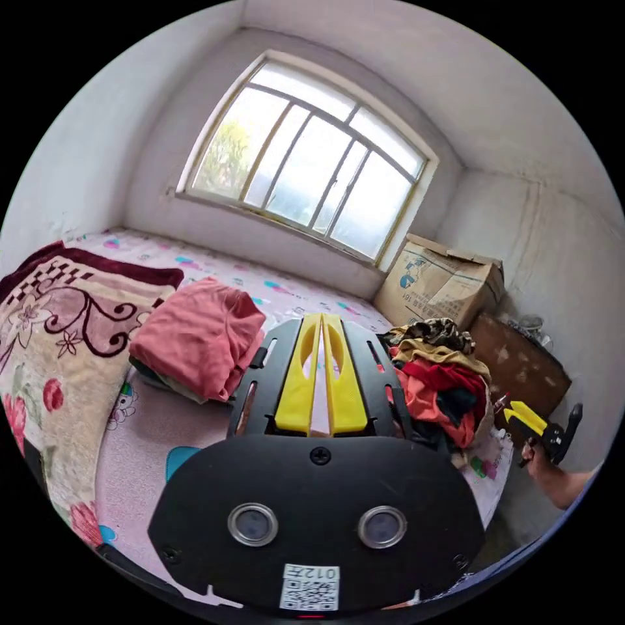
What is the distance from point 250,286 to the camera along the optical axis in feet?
4.116

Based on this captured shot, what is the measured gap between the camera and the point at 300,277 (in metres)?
2.058

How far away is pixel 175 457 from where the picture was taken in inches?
9.65

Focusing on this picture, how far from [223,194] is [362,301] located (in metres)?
2.105

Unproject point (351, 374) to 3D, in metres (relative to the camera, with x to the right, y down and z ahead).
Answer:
(0.017, 0.026, 0.081)

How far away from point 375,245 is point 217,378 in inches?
102.90

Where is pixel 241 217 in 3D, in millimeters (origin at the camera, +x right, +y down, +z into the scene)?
(-718, -994, 1566)

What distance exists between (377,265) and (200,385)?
2.574 meters

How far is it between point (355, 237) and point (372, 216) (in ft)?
1.287

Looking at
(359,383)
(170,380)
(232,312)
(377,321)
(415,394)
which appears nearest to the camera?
(359,383)

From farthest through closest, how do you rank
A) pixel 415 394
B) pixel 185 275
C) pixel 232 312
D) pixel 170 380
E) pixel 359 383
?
pixel 185 275 > pixel 415 394 > pixel 232 312 > pixel 170 380 > pixel 359 383

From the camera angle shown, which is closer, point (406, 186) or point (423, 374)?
point (423, 374)

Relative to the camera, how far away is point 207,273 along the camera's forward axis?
3.647 feet

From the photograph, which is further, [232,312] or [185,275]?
[185,275]

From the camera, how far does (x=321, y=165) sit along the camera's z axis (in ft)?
5.398

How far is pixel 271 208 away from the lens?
5.884ft

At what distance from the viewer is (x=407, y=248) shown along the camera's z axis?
206.6 centimetres

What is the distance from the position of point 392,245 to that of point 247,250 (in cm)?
192.7

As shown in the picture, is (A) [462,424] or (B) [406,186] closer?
(A) [462,424]

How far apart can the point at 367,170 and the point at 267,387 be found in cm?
266.6

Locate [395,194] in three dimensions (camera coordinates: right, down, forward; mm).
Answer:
(1143, -1749, 2081)

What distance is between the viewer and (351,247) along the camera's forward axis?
232.0 centimetres

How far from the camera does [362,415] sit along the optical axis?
65 mm
